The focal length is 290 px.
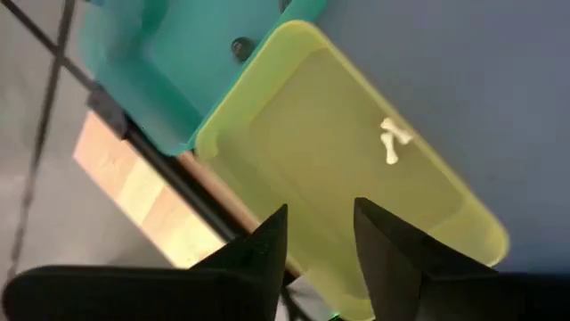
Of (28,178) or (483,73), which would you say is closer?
(483,73)

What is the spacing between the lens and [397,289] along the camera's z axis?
0.071 meters

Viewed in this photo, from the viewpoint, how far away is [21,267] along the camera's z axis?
8.704ft

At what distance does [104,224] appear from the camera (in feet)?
6.203

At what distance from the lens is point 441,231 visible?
0.734ft

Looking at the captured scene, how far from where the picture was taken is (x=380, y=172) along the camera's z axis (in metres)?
0.235

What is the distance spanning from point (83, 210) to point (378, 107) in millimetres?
2288

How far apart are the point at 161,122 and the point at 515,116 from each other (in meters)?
0.269

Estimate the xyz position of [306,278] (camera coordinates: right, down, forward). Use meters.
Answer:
(0.014, 0.086, 0.217)

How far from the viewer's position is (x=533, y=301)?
0.036 m

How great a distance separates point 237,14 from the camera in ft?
0.806

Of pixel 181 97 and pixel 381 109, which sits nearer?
pixel 381 109

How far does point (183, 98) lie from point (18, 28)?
205.1 cm

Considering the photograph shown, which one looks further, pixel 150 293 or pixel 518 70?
pixel 518 70

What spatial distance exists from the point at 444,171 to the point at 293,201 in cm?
12.7

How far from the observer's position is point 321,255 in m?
0.249

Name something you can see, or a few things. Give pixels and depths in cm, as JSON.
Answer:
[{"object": "teal bin", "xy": [169, 66], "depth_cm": 28.5}]

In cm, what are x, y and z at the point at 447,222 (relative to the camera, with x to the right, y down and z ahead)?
(12.5, 4.6, 22.4)
